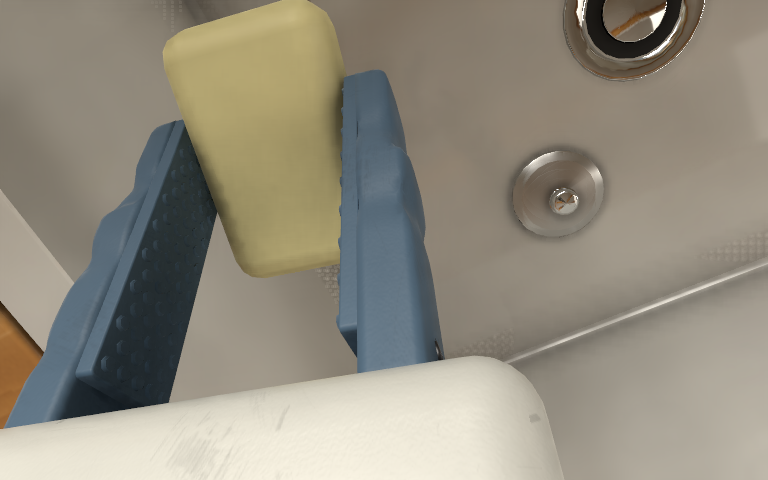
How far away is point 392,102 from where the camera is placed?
0.115 m

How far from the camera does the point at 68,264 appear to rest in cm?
15.8

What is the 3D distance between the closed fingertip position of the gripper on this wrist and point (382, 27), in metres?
0.232

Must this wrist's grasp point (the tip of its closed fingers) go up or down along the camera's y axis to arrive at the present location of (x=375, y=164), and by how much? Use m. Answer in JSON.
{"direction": "down", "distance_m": 0.020}

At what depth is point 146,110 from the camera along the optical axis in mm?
236

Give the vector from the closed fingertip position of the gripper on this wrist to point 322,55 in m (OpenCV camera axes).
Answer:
(-0.006, -0.009, -0.016)

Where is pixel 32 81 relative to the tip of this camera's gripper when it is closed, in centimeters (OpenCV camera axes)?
(-12.2, -2.3, 4.5)

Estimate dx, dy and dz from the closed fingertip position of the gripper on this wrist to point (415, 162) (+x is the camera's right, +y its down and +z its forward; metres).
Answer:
(0.033, -0.024, 0.234)

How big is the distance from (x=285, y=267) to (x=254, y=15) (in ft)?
0.212

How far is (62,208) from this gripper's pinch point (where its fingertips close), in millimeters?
111

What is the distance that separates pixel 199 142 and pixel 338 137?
1.44 inches

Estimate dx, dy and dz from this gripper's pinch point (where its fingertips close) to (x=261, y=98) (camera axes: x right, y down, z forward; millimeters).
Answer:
(-22, 1, -14)

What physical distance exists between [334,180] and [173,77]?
47 mm

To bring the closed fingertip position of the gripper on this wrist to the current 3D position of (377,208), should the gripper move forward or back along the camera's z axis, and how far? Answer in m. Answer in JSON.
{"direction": "back", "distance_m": 0.043}

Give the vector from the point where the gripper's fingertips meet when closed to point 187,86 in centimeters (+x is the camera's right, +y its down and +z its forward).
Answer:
(-4.0, -0.3, -1.3)

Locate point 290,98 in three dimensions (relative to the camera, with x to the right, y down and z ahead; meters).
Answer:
(-0.023, -0.035, 0.117)

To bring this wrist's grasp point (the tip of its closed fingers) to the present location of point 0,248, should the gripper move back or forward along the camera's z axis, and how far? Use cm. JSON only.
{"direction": "forward", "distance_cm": 2.1}

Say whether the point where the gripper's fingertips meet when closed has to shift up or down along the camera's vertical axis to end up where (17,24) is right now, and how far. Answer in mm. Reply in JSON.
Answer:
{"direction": "up", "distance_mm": 47}

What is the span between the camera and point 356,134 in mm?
106

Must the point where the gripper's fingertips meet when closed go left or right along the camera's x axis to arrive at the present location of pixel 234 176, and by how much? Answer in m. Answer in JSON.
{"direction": "left", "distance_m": 0.031}
